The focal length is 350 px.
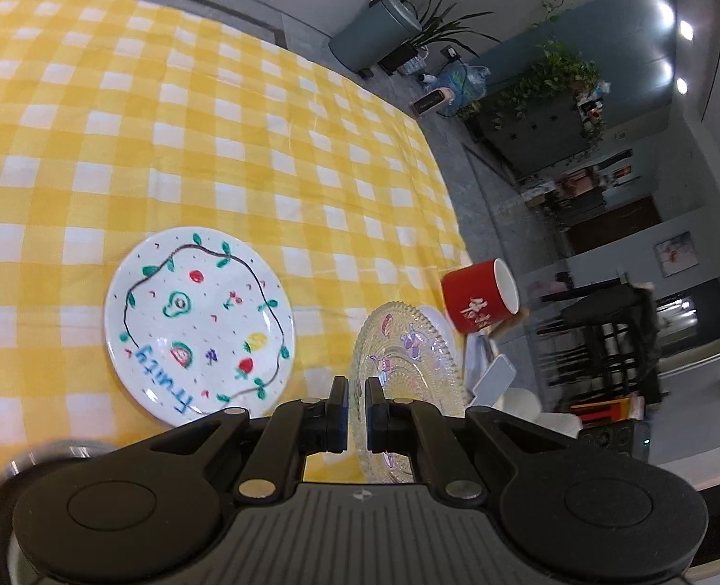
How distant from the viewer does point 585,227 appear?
4.105 metres

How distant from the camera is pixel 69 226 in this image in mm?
172

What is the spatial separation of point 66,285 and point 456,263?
1.723ft

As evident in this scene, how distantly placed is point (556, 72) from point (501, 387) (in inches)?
101.11

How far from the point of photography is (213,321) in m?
0.233

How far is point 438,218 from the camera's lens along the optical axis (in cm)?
56.9

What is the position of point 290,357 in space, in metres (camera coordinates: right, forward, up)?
(-0.053, 0.265, -0.050)

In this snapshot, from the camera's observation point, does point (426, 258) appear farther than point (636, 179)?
No

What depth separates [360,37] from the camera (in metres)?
1.301

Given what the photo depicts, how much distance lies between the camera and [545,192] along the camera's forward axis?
322.8cm

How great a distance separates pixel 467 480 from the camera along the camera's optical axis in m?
0.060

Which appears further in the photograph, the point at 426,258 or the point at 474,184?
the point at 474,184

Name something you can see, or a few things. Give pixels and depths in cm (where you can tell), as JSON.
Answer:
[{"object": "clear glass plate", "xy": [407, 359]}, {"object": "yellow checked tablecloth", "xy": [218, 144], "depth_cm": 28.5}, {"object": "white fruit-pattern plate", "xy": [200, 325], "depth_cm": 22.4}, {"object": "red mug", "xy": [479, 297], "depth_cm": 43.9}]

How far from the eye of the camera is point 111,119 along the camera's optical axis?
0.208 meters

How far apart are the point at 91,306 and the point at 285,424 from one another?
17.5 centimetres

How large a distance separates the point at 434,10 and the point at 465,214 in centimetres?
120.0

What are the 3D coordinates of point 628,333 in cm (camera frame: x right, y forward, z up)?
(174.5, 178.5, -24.8)

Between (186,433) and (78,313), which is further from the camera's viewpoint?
(78,313)
